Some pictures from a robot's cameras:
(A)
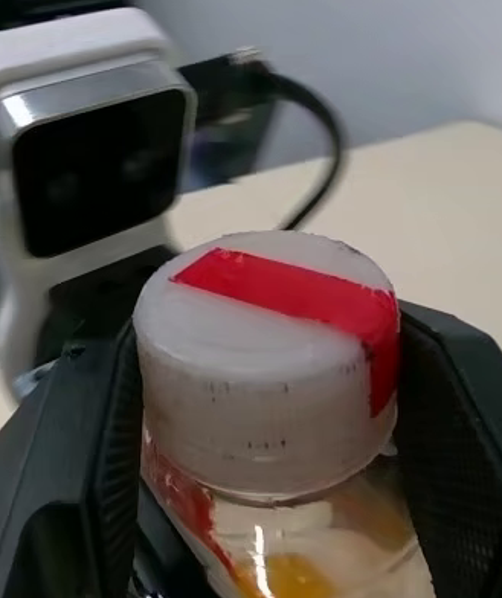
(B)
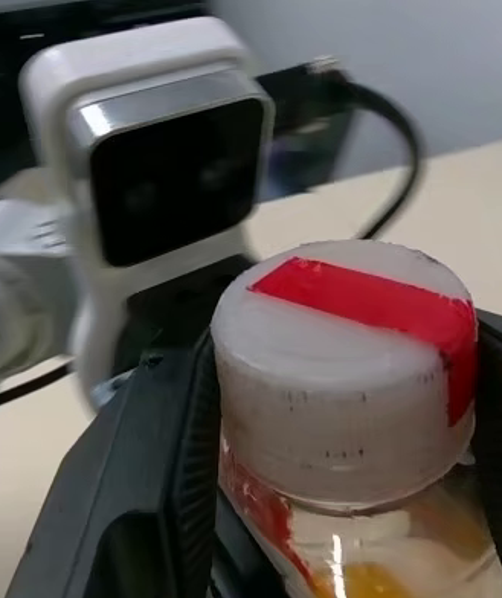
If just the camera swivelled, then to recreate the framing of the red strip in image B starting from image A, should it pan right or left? left
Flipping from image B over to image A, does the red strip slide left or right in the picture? left
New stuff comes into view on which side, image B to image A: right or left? right
